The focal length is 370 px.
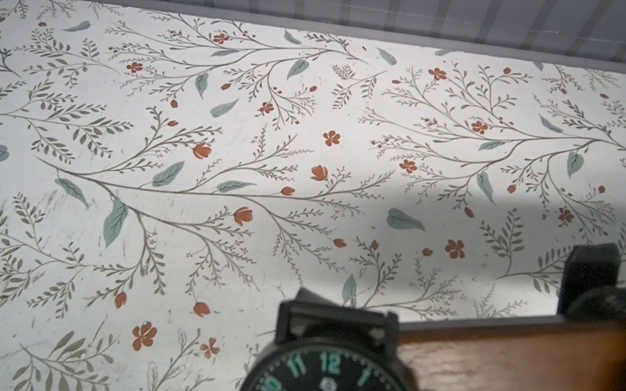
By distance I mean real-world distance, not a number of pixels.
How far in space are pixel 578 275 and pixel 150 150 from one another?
0.32 meters

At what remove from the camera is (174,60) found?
1.276 feet

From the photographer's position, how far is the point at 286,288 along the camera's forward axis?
0.27 meters

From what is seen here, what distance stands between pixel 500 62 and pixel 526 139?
0.336 ft

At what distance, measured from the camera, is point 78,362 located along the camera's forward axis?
240 mm

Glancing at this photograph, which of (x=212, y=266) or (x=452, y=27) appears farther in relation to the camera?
(x=452, y=27)

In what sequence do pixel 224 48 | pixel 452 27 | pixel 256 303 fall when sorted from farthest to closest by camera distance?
pixel 452 27
pixel 224 48
pixel 256 303

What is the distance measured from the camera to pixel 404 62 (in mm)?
399

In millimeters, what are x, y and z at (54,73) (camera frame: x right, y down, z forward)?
(-252, -111, 374)

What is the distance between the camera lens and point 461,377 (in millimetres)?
94

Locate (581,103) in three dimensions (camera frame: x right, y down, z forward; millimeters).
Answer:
(279, -89, 379)

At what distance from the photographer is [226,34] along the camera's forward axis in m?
0.41

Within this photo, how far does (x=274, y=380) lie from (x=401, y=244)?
23.2cm

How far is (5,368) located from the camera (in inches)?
9.35

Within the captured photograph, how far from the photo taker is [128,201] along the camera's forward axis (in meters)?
0.30

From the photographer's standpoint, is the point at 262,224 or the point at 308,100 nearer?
the point at 262,224

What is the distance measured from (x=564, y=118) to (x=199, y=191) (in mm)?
357

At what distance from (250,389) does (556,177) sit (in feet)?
1.15

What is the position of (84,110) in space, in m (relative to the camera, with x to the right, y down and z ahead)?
(-0.210, -0.073, 0.350)

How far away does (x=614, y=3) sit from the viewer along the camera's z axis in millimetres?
394

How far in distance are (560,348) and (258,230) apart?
22.4 cm

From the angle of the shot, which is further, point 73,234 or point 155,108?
point 155,108

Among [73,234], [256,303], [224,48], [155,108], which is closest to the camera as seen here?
[256,303]
